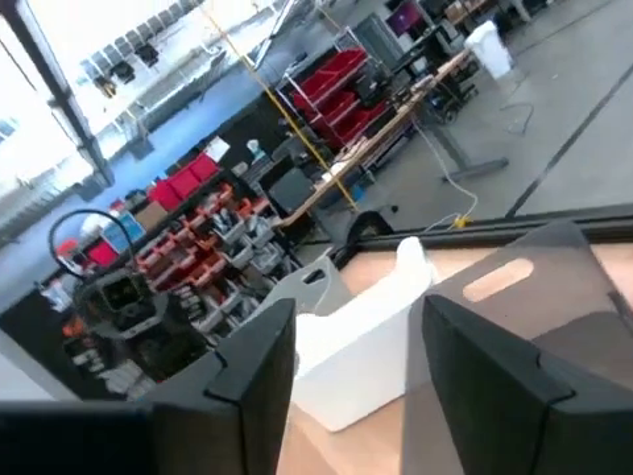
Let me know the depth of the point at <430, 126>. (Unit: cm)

303.9 centimetres

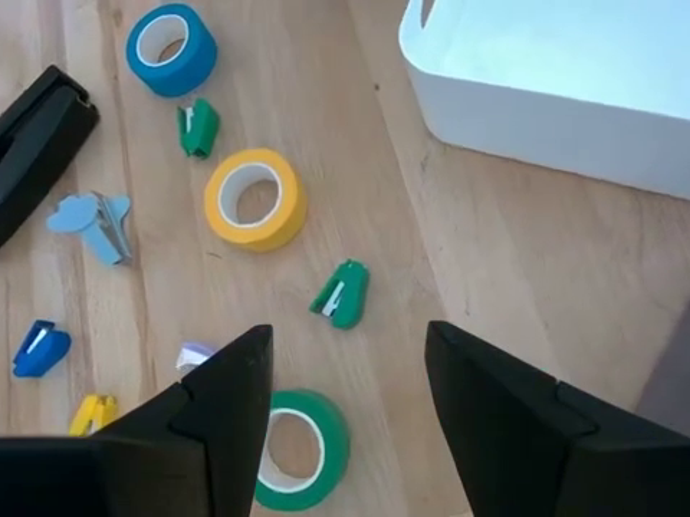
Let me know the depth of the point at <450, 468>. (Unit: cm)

25.0 centimetres

